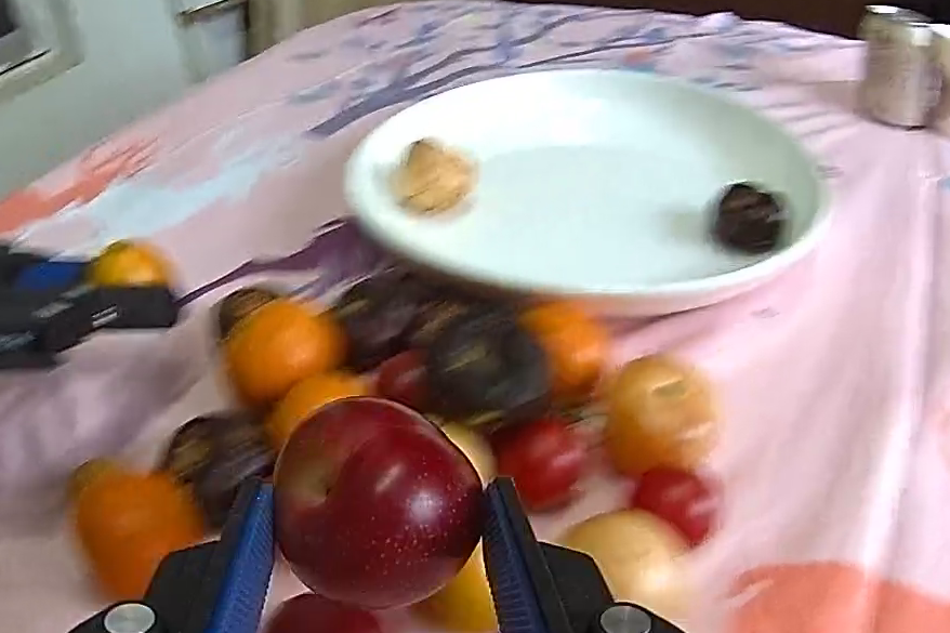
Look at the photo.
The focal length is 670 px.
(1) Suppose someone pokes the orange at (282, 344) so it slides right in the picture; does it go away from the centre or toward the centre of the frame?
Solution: toward the centre
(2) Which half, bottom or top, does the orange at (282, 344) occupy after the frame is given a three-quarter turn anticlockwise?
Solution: top
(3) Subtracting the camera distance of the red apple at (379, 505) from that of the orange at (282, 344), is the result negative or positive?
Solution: positive
